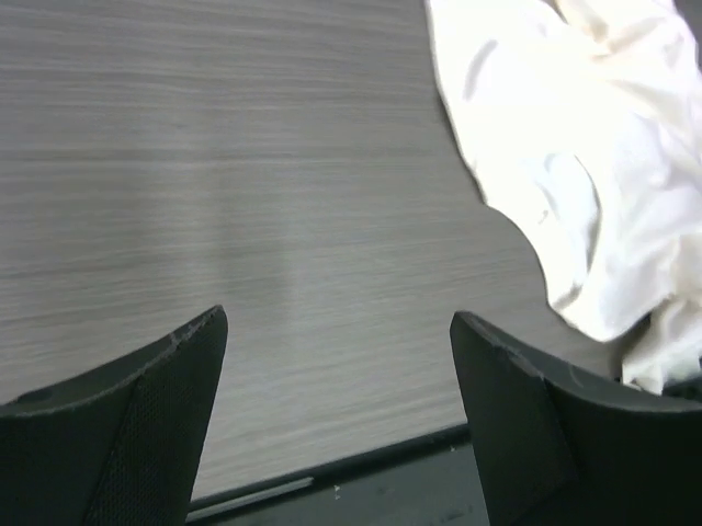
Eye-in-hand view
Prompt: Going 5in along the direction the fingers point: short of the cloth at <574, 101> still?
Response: yes

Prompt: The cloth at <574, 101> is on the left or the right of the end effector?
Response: right

